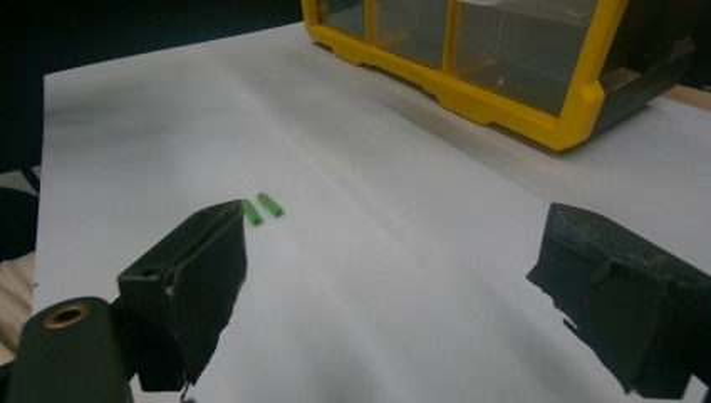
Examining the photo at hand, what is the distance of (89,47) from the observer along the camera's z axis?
0.51 m

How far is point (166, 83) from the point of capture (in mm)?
435

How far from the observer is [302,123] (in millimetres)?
334

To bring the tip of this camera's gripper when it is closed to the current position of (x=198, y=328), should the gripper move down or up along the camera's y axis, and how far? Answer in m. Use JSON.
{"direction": "down", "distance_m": 0.018}

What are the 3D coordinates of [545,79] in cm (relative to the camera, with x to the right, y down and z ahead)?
(13.8, -8.7, 26.1)

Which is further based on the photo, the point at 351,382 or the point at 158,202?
the point at 158,202

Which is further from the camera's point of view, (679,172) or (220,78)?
(220,78)

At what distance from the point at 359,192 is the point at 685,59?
0.931 feet

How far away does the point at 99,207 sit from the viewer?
0.852 feet

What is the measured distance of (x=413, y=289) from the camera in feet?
0.62

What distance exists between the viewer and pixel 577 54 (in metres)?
0.23

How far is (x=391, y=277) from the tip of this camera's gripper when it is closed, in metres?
0.09

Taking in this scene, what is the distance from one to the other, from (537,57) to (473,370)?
219 mm

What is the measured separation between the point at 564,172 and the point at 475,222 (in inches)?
3.47

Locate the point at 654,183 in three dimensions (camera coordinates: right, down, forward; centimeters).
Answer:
(20.0, -1.1, 24.2)

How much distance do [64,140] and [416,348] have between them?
37.3 cm

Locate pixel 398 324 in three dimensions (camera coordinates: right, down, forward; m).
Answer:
(0.021, 0.059, 0.174)

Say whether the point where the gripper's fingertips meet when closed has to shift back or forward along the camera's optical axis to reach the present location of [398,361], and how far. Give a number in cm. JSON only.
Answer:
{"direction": "forward", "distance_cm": 4.8}

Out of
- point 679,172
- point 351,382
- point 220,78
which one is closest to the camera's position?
point 351,382

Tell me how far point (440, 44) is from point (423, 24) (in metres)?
0.03

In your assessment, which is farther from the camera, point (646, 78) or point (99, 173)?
point (99, 173)

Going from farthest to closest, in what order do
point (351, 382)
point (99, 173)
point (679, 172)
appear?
point (99, 173) > point (679, 172) > point (351, 382)

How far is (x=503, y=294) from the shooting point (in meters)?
0.18

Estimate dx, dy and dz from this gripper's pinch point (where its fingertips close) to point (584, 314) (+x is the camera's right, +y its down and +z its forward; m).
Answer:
(0.037, 0.016, -0.040)

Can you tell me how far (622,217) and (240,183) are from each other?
0.25 metres

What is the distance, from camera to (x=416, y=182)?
10.13 inches

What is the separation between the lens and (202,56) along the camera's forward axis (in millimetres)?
502
